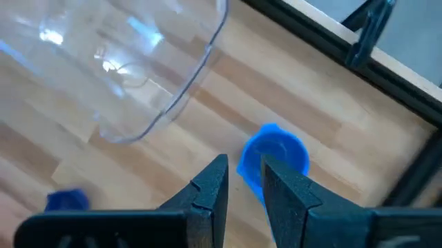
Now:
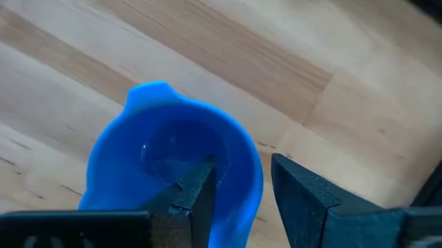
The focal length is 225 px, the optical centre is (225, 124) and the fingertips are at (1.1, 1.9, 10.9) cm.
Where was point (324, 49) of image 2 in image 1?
[339, 110]
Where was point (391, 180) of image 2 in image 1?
[376, 180]
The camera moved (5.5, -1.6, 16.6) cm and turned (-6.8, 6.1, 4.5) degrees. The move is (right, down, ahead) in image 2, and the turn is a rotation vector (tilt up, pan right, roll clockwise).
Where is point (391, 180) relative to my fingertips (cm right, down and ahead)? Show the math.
Same point in image 1: (376, 180)
Lens distortion: small
With the camera's turn undone = (376, 180) rotated by (6.8, -6.1, -4.5) degrees = (344, 140)
Disparity in x = 344 - 391 = -47 px
Pixels from centre = 344 - 225 = 119 px
Depth = (focal length × move right - pixels from centre × move ahead) / disparity = (225 × 5.5 - 119 × 16.6) / (-47) = (1237.5 - 1975.4) / (-47) = -737.9 / (-47) = 15.7 cm
Right of the camera ≈ 11.8 cm
Down from the camera ≈ 3.9 cm
Offset = (right, down, depth) - fingertips = (11.8, 3.9, 15.7) - (1.1, 1.9, 10.9) = (10.7, 2.0, 4.8) cm
Between the fingers? no
